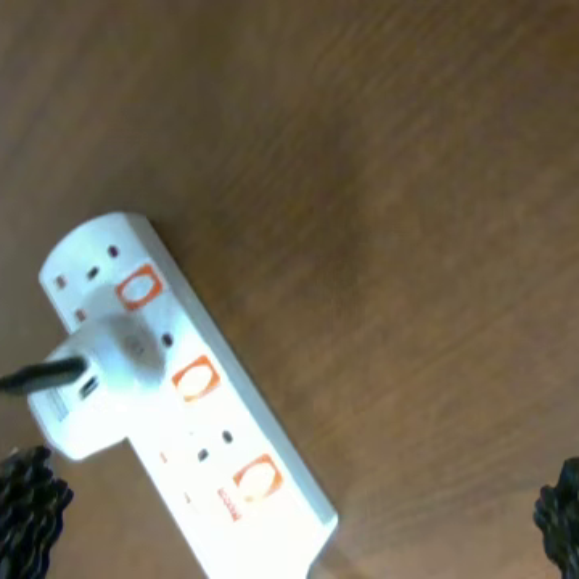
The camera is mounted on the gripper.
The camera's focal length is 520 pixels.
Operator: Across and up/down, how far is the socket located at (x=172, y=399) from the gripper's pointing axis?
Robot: left by 6.6 cm / down by 8.2 cm
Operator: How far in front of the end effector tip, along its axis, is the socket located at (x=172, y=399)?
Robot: about 13.4 cm
